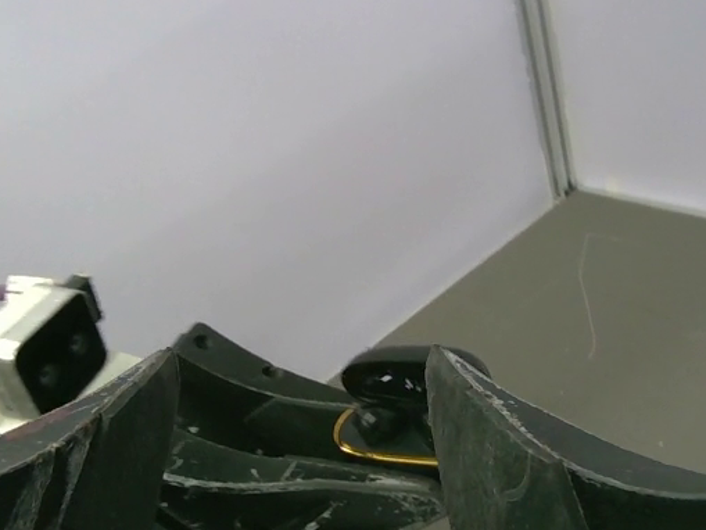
### What margin of depth does point (610, 114) have over point (158, 175)? A rough figure will do.
That's about 21 centimeters.

### What margin of depth does point (65, 54) have over point (212, 496)? A rough figure will do.
That's about 33 centimeters.

### What margin of depth does point (610, 138) have over point (31, 375)? A rough figure will do.
That's about 64 centimeters.

### How far back from the lens is point (286, 520)? A rough figure will do.
19 centimeters or so.

